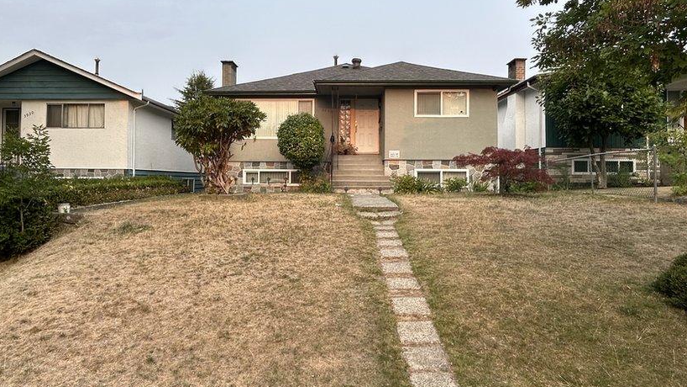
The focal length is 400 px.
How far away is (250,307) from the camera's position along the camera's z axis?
451 centimetres

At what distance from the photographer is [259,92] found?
14.5 metres

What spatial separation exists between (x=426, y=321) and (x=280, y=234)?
3466mm

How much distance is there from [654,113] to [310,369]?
1520cm

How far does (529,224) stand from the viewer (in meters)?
7.75

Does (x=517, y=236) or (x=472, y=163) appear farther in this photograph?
(x=472, y=163)

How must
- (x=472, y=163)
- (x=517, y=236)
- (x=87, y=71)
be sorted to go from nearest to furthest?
(x=517, y=236) < (x=472, y=163) < (x=87, y=71)

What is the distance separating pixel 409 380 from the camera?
10.9 feet

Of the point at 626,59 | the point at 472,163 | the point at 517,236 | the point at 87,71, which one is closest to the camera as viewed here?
the point at 626,59

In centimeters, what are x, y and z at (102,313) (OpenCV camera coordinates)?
(-270, 133, 442)

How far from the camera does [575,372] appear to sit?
3414mm

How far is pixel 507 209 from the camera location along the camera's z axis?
9.14 meters

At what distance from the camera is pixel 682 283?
4.39m

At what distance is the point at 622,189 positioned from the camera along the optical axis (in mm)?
12697

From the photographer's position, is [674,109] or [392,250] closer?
[674,109]

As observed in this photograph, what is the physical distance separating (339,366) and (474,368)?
3.70 feet

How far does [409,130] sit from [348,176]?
2.70 meters

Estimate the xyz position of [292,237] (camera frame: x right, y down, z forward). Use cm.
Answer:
(-87, 74, 685)

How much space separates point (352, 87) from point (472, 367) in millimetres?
12154

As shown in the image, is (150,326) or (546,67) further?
(546,67)

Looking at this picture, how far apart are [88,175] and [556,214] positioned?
15.1m

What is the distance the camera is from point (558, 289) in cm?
482

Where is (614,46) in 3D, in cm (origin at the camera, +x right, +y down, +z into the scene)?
(269, -146, 413)
